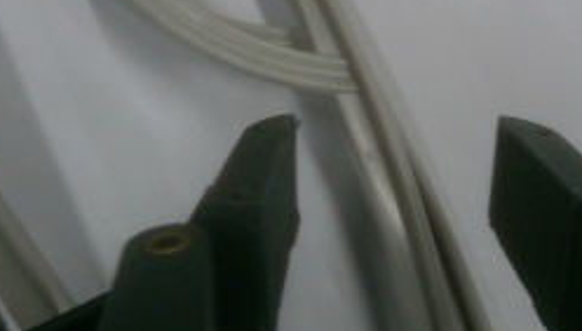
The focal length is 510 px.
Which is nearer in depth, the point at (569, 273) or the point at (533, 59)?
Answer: the point at (569, 273)
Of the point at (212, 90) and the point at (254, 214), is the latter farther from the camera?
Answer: no
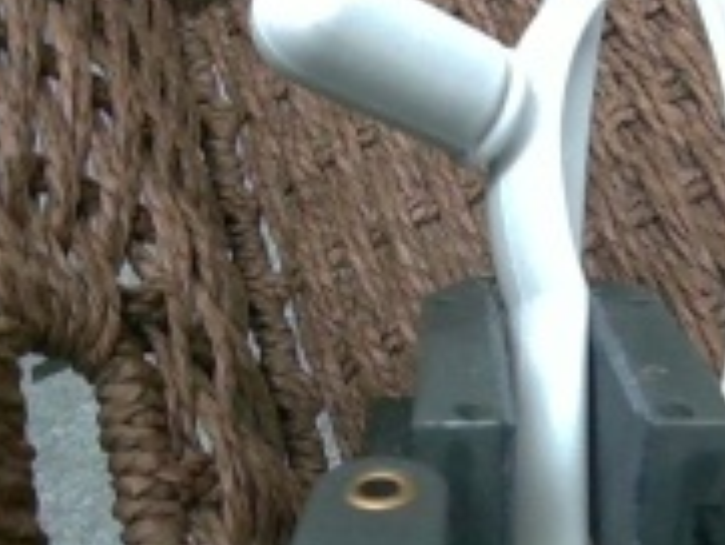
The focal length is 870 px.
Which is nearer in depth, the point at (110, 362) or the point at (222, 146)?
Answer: the point at (110, 362)
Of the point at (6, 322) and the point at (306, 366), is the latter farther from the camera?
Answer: yes
